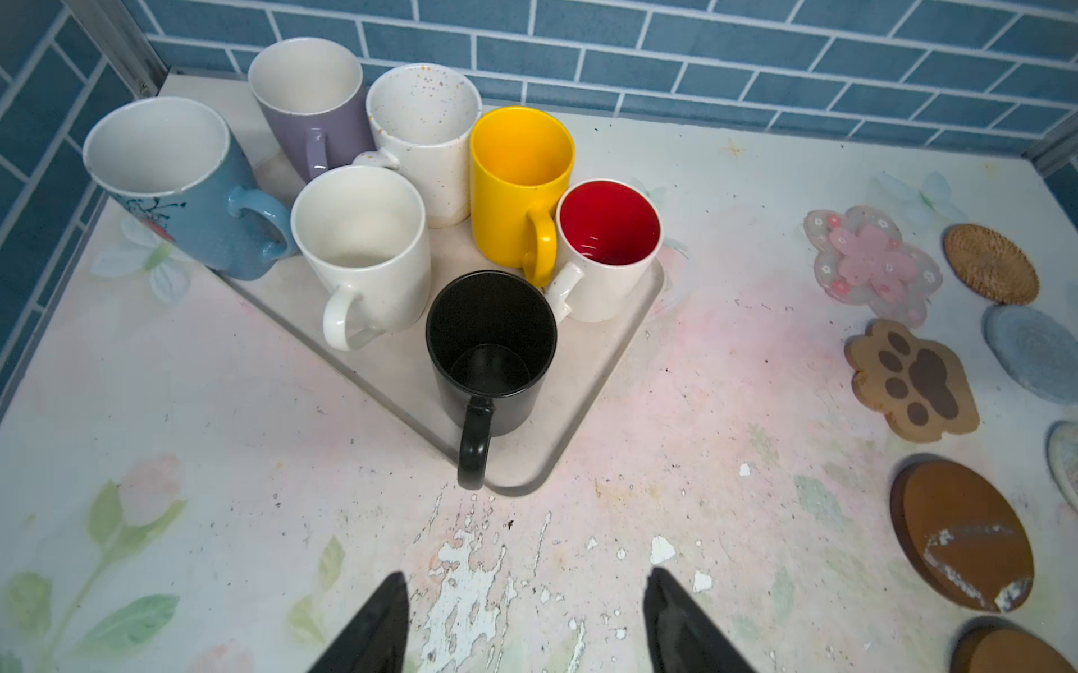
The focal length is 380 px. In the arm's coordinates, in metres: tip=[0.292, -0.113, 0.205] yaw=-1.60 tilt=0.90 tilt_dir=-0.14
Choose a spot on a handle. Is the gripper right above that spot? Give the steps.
Handle: pixel (480, 408)
Spot straight below the gripper: (488, 551)
Gap right in the image ≈ -0.012 m
Gap up in the image ≈ 0.075 m
Image right, in the arm's axes = (cos(yaw), sin(yaw)) = (cos(-1.60), sin(-1.60)) = (-0.029, -1.000)
Image up, in the arm's axes = (-sin(yaw), cos(yaw)) = (1.000, -0.029)
Move = gap right × image right + gap up × image up = -0.012 × (-0.029, -1.000) + 0.075 × (1.000, -0.029) = (0.075, 0.010) m
Goal = tip + move = (0.292, -0.113) + (0.075, 0.010) = (0.367, -0.103) m
Distance to move = √(0.075² + 0.010²) = 0.076 m
Lined up (within 0.02 m)? 0.076 ≥ 0.02, so no
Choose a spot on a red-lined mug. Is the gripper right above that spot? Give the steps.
Red-lined mug: pixel (608, 220)
Spot straight below the gripper: (488, 551)
Gap right in the image ≈ 0.092 m
Gap up in the image ≈ 0.245 m
Image right, in the arm's axes = (cos(yaw), sin(yaw)) = (cos(-1.60), sin(-1.60)) = (-0.029, -1.000)
Image up, in the arm's axes = (-sin(yaw), cos(yaw)) = (1.000, -0.029)
Move = gap right × image right + gap up × image up = 0.092 × (-0.029, -1.000) + 0.245 × (1.000, -0.029) = (0.242, -0.099) m
Goal = tip + move = (0.292, -0.113) + (0.242, -0.099) = (0.534, -0.212) m
Distance to move = √(0.242² + (-0.099)²) = 0.261 m
Lined up (within 0.02 m)? 0.261 ≥ 0.02, so no
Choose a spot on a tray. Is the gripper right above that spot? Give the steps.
Tray: pixel (387, 368)
Spot straight below the gripper: (488, 551)
Gap right in the image ≈ -0.090 m
Gap up in the image ≈ 0.130 m
Image right, in the arm's axes = (cos(yaw), sin(yaw)) = (cos(-1.60), sin(-1.60)) = (-0.029, -1.000)
Image up, in the arm's axes = (-sin(yaw), cos(yaw)) = (1.000, -0.029)
Move = gap right × image right + gap up × image up = -0.090 × (-0.029, -1.000) + 0.130 × (1.000, -0.029) = (0.133, 0.086) m
Goal = tip + move = (0.292, -0.113) + (0.133, 0.086) = (0.425, -0.027) m
Distance to move = √(0.133² + 0.086²) = 0.158 m
Lined up (within 0.02 m)? 0.158 ≥ 0.02, so no
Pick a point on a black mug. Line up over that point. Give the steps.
Black mug: pixel (496, 304)
Spot straight below the gripper: (488, 551)
Gap right in the image ≈ -0.004 m
Gap up in the image ≈ 0.152 m
Image right, in the arm's axes = (cos(yaw), sin(yaw)) = (cos(-1.60), sin(-1.60)) = (-0.029, -1.000)
Image up, in the arm's axes = (-sin(yaw), cos(yaw)) = (1.000, -0.029)
Move = gap right × image right + gap up × image up = -0.004 × (-0.029, -1.000) + 0.152 × (1.000, -0.029) = (0.152, 0.000) m
Goal = tip + move = (0.292, -0.113) + (0.152, 0.000) = (0.444, -0.113) m
Distance to move = √(0.152² + 0.000²) = 0.152 m
Lined up before the move (within 0.02 m)? 0.152 ≥ 0.02, so no
